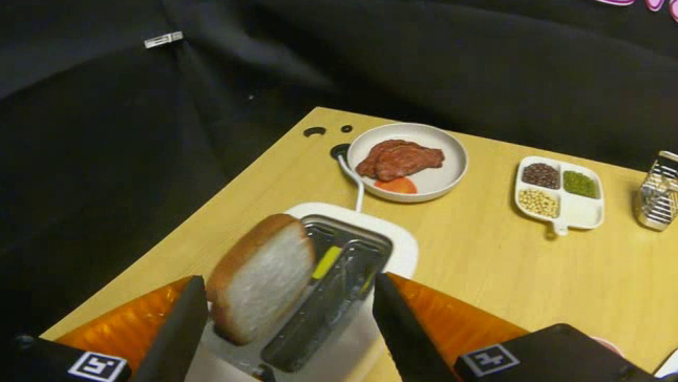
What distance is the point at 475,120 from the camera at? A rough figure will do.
The point at 475,120 sits about 674 mm away.
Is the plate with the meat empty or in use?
In use, with food on it
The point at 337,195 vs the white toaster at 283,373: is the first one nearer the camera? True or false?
False
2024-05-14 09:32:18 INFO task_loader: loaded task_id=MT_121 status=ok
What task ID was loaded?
The loaded task ID was MT_121.
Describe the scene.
A gripper with orange fingers is over a light wooden table, with a slice of bread at a white toaster. Further back are a round plate of meat, a divided white dish of beans or grains, and a metal object at the right. Dark fabric hangs behind the table.
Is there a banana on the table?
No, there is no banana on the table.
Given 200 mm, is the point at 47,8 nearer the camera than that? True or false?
False
